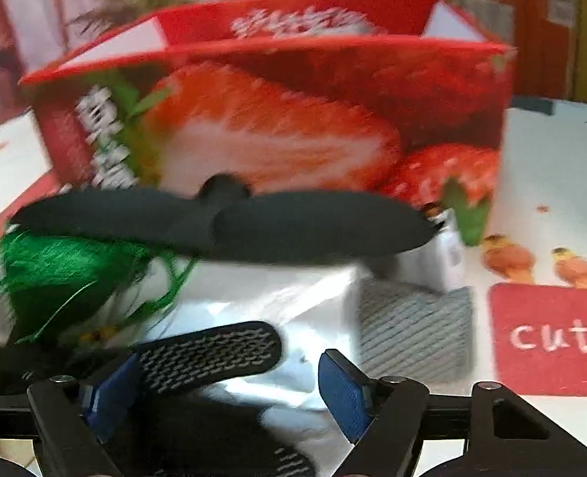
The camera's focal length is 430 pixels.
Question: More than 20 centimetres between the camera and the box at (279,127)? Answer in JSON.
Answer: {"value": true}

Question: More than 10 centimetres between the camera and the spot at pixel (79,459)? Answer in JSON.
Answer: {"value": false}

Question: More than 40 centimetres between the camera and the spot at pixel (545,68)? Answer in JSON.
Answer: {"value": true}

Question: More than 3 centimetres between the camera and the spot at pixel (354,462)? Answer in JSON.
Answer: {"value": true}

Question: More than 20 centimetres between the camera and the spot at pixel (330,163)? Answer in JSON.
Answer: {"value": true}

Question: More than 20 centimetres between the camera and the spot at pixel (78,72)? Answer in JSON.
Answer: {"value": true}

